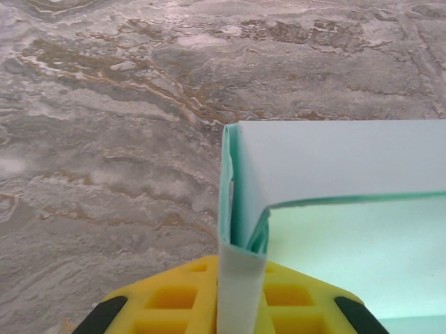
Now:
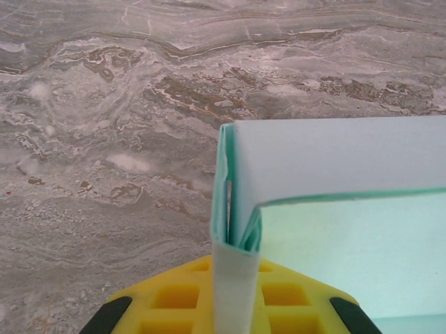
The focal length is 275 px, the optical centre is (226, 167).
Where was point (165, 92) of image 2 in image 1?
[38, 60]
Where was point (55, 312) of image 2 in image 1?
out of view
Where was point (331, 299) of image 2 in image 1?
on the gripper
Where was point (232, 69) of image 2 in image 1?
[129, 21]
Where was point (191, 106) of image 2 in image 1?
[78, 74]
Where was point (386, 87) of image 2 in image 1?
[314, 26]
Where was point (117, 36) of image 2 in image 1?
out of view
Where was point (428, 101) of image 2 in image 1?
[359, 38]
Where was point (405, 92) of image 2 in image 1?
[334, 30]
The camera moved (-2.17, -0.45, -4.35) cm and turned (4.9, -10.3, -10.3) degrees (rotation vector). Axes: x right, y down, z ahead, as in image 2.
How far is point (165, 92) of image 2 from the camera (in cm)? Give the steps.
Match in image 1: (38, 60)
Lens distortion: small
Without the rotation = (38, 60) rotated by (-4.9, 10.3, 10.3) degrees = (124, 71)
Parallax in x = 124 - 165 = -41 px
Pixels from centre = 124 - 226 = -102 px
Depth = (focal length × move right - pixels from centre × move ahead) / parallax = (275 × (-2.17) - (-102) × (-4.35)) / (-41) = (-596.75 - 443.7) / (-41) = -1040.45 / (-41) = 25.4 cm
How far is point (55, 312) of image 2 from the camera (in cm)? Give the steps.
Match in image 1: out of view, so can't triangulate
Depth ≈ 15.1 cm
